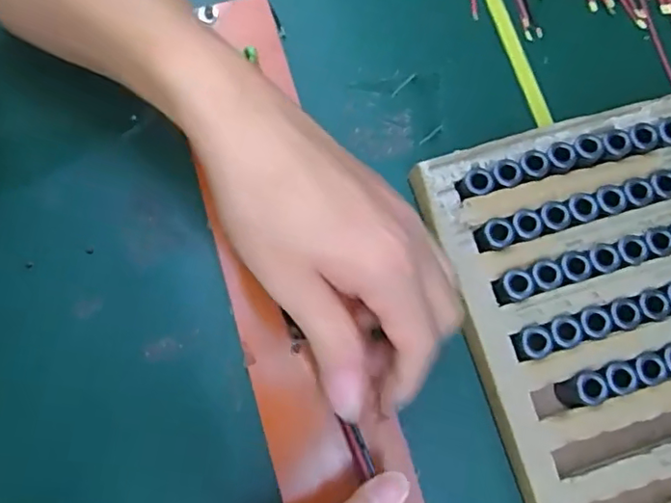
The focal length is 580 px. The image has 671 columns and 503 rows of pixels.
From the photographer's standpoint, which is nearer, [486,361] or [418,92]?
[486,361]

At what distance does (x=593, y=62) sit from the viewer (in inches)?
15.25

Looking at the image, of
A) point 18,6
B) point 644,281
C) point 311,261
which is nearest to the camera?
point 311,261

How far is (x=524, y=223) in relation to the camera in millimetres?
327

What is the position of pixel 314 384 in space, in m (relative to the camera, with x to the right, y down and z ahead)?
(-0.011, 0.073, 0.321)

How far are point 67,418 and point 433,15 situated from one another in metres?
0.34

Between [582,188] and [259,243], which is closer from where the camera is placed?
[259,243]

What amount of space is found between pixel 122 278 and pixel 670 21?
401mm

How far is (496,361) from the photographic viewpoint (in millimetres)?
317

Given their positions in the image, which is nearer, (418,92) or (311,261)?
(311,261)

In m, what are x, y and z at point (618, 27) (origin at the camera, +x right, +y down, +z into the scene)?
(0.194, -0.153, 0.400)

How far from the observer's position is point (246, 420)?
0.32 m

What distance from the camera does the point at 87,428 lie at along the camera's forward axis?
0.32 metres

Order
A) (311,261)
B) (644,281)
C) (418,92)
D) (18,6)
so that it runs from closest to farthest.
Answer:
(311,261), (18,6), (644,281), (418,92)

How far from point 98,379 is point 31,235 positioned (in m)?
0.10

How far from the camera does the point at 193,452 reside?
0.32 m

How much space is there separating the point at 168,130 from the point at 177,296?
0.10 meters

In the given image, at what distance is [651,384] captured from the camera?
31.0 centimetres

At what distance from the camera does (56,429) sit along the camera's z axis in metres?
0.32

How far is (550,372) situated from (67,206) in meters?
0.29

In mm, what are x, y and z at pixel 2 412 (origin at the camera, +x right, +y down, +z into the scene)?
(-184, 89, 323)

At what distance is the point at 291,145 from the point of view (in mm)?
238

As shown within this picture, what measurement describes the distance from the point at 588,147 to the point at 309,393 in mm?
214
